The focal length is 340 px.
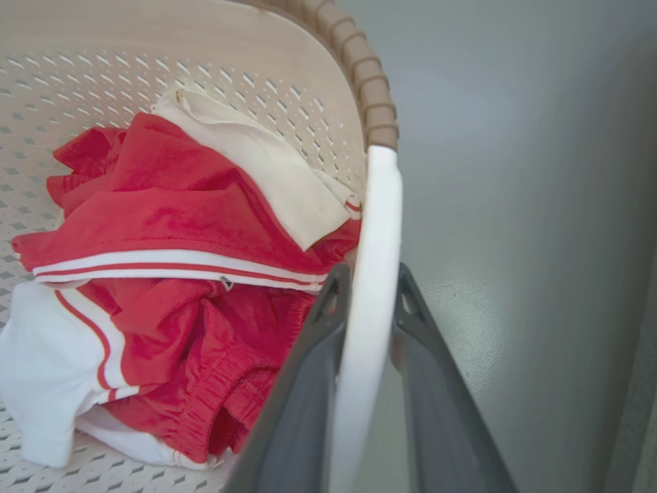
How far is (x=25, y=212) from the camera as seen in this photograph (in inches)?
8.80

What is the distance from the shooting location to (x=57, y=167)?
22.6 cm

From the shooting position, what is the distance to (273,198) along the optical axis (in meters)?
0.19

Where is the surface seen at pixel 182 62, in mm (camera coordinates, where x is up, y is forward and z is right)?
(91, 168, -72)

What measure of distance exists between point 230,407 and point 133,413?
0.170ft

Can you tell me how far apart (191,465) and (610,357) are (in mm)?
239

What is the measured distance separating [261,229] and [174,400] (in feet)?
0.30

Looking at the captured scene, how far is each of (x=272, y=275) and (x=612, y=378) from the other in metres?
0.20

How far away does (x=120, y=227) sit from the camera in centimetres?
16.0

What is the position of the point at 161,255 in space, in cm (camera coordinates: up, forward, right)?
(-0.4, 15.7, -7.5)

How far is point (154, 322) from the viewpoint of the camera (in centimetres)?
15.9

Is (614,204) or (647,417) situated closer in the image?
(647,417)

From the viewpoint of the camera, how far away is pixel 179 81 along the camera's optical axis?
180 mm

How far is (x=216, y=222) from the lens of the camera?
16.7 cm

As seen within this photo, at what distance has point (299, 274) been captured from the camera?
0.18m

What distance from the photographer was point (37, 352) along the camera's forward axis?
176 millimetres

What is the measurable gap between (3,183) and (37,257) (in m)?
0.09

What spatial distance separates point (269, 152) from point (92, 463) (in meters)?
0.18

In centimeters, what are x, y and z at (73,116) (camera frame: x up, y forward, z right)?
(7.9, 20.9, -15.4)
